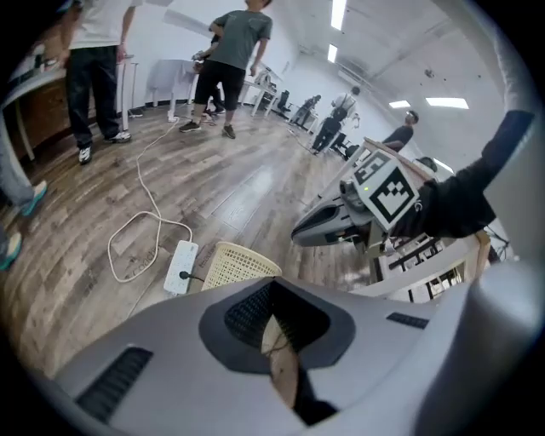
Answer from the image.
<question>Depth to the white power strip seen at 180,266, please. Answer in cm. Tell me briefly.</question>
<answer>Around 44.1 cm.</answer>
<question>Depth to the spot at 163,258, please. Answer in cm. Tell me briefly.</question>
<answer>Around 44.7 cm.</answer>
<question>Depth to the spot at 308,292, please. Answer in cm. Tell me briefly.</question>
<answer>Around 7.8 cm.</answer>
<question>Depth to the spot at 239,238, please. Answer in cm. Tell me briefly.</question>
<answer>Around 68.1 cm.</answer>
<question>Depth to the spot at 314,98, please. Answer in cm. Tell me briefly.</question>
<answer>Around 382.5 cm.</answer>
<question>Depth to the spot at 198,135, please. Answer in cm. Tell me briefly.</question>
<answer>Around 117.7 cm.</answer>
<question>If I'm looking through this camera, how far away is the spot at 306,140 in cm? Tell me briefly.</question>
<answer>359.8 cm or so.</answer>
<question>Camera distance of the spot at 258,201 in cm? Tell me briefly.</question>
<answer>93.4 cm from the camera.</answer>
